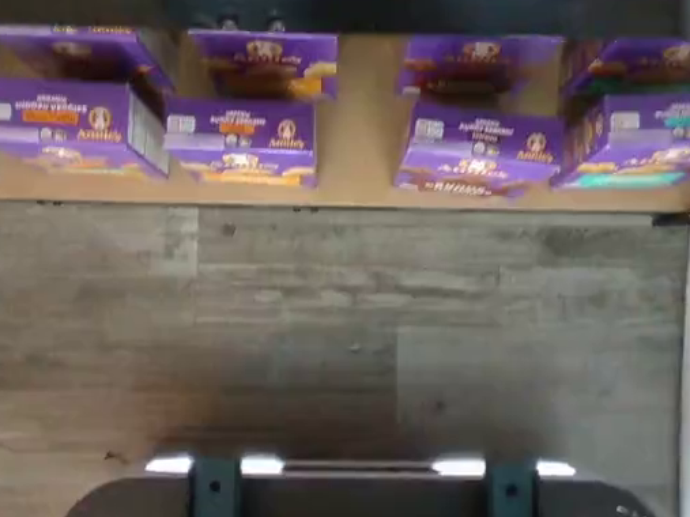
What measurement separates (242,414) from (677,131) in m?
0.572

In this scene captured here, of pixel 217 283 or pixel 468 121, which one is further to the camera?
pixel 217 283

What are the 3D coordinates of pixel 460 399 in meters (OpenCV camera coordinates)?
(0.140, 0.171, 0.997)

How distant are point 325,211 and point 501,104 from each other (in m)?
0.244

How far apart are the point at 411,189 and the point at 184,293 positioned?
30.4cm

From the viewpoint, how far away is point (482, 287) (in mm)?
1005

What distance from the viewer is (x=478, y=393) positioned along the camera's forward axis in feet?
3.272

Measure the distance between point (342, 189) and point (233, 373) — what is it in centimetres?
26.2

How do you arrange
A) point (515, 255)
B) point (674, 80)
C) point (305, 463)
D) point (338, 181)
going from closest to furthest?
point (305, 463)
point (674, 80)
point (338, 181)
point (515, 255)

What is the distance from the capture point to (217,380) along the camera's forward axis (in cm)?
99.2

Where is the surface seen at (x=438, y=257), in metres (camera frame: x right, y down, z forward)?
(0.115, -0.001, 1.006)

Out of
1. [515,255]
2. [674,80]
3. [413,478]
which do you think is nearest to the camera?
[413,478]

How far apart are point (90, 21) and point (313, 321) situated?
26.80 inches

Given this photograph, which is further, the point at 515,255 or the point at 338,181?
the point at 515,255

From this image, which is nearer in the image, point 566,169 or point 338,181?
point 566,169

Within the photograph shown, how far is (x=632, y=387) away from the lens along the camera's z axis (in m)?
1.000

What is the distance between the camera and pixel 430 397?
996 millimetres

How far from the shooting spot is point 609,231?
1010 millimetres

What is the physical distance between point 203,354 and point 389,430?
245 millimetres

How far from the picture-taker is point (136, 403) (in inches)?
38.91

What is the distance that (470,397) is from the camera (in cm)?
99.7

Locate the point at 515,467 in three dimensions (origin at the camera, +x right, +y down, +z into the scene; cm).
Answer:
(13.4, 16.4, 64.8)

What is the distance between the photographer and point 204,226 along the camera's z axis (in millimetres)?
1003
